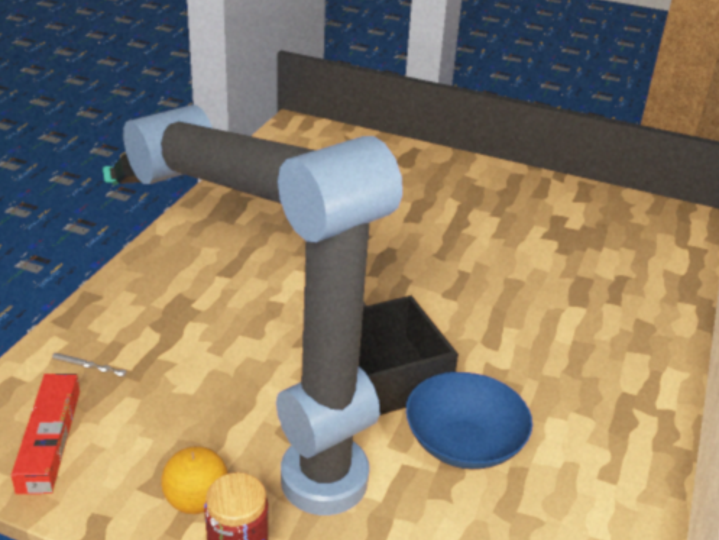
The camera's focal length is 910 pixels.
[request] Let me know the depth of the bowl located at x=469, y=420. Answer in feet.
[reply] 4.3 ft
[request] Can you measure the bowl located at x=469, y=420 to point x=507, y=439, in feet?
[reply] 0.2 ft
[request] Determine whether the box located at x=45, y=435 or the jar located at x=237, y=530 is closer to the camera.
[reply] the jar
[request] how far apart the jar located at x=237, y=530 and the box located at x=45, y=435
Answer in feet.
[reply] 1.1 ft
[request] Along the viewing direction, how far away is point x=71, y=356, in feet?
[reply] 4.5 ft
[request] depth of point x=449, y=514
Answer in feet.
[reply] 3.8 ft
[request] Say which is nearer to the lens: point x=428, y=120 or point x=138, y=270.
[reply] point x=138, y=270
